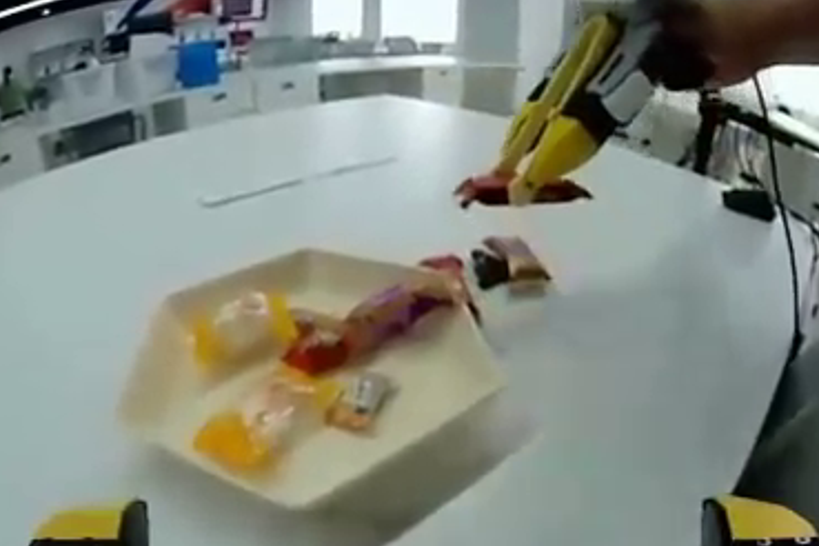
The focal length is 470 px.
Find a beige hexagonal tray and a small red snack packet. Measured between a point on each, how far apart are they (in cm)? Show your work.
Beige hexagonal tray: pixel (442, 369), depth ≈ 27.8 cm
Small red snack packet: pixel (527, 274), depth ≈ 36.2 cm
Gap in the image plane ≈ 9.4 cm
Depth gap = 36.2 − 27.8 = 8.4 cm
Distance = √(gap in the image plane² + depth gap²) = √(9.4² + 8.4²) = 12.6 cm
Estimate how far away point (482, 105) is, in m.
3.627
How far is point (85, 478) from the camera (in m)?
0.196
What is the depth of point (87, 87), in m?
1.663
